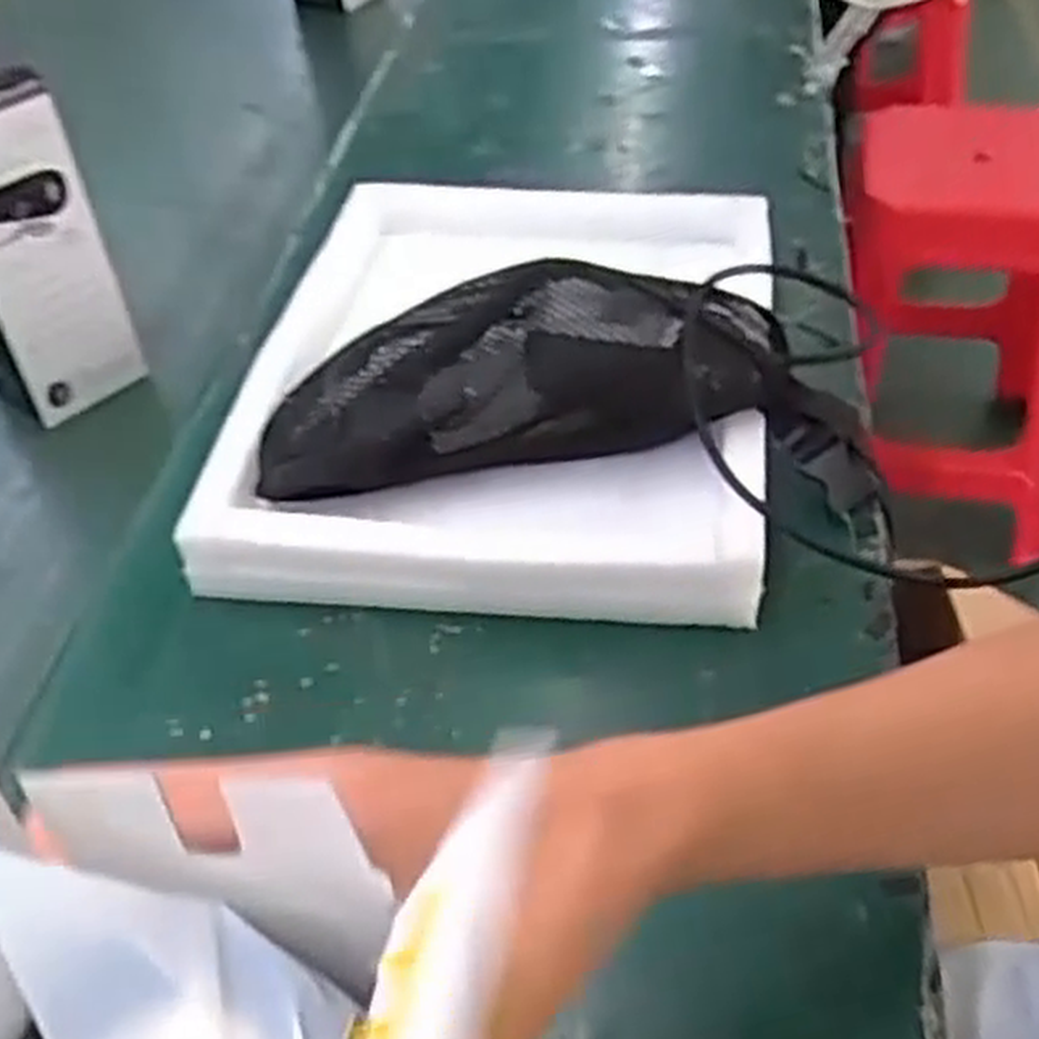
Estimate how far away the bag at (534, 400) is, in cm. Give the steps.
Edges: (263, 425), (871, 458)
Physical span ~ 31.8 cm
Span in the image = sqrt((871 - 263)**2 + (458 - 425)**2) = 609 px
Focal length ~ 1190 px
Distance = focal length * physical span / span in the image = 1190 * 31.8 / 609 = 62.1 cm
